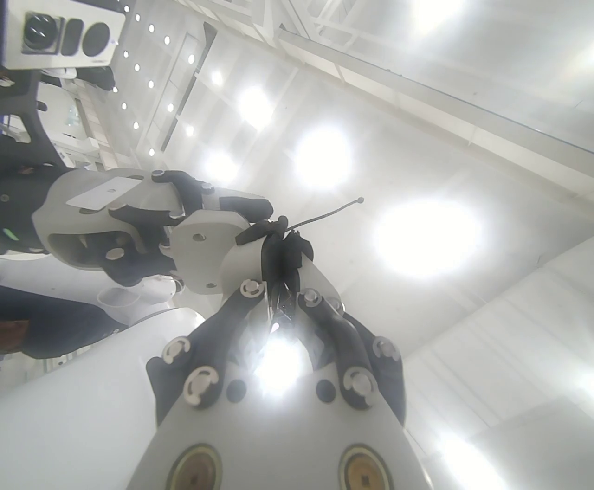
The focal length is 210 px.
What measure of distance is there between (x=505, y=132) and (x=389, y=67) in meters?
1.301

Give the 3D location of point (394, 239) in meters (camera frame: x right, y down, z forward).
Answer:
(1.176, -0.040, 2.240)

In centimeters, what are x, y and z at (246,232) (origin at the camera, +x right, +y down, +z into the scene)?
(-2.4, -0.7, 12.5)

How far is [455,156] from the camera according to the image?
214.5 cm

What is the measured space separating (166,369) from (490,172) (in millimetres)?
2859

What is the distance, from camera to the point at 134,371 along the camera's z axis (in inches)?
11.98

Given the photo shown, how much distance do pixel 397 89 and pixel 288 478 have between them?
2.621m

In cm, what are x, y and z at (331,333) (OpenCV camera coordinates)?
(1.9, 3.7, 8.4)

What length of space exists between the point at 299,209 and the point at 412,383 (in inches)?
94.48

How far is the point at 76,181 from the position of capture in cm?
14.2

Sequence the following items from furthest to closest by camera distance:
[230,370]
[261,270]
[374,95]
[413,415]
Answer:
1. [374,95]
2. [413,415]
3. [261,270]
4. [230,370]

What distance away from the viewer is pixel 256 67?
3640mm

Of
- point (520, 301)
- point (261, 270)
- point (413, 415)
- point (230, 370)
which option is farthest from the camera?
point (413, 415)

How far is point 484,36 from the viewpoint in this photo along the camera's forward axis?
186.6 centimetres

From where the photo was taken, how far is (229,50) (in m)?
4.004

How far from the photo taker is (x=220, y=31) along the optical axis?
158.85 inches

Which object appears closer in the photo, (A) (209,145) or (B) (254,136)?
(B) (254,136)

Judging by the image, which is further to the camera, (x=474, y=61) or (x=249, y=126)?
(x=249, y=126)

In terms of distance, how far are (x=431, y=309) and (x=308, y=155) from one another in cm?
240.9

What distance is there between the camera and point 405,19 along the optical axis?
228.3cm

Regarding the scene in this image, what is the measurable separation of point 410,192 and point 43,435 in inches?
111.32

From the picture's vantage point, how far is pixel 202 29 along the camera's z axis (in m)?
4.277

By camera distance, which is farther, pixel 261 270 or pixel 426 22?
pixel 426 22
